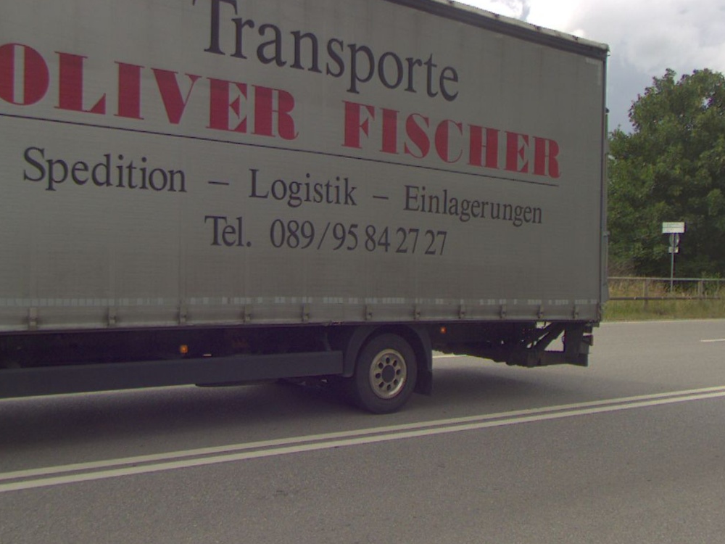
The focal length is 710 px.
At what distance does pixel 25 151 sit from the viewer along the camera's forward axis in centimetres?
487

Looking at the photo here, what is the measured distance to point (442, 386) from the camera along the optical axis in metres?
7.57

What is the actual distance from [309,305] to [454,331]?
6.11 feet

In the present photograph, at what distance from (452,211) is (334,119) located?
5.39 ft

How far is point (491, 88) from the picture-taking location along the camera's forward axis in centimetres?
766

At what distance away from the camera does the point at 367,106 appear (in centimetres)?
664

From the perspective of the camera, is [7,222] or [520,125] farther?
[520,125]

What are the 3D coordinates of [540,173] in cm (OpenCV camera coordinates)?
(193, -104, 817)

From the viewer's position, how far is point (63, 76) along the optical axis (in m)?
4.89

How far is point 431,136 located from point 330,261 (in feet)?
5.52

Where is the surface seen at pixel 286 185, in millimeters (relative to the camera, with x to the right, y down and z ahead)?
(-668, -719, 6143)

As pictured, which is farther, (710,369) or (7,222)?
(710,369)

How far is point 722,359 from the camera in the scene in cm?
1183

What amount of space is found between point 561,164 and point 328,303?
355 cm

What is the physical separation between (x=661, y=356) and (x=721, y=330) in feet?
18.8

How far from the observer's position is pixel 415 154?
6996 millimetres

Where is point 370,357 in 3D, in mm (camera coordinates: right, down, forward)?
(58, 749, 6638)

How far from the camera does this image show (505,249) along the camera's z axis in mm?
7790

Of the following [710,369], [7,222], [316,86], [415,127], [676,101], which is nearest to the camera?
[7,222]

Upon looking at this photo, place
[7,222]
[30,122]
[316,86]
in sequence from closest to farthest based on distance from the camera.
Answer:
[7,222]
[30,122]
[316,86]

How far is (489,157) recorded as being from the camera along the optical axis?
25.0 ft

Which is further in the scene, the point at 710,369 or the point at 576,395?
the point at 710,369

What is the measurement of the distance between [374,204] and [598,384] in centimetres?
402
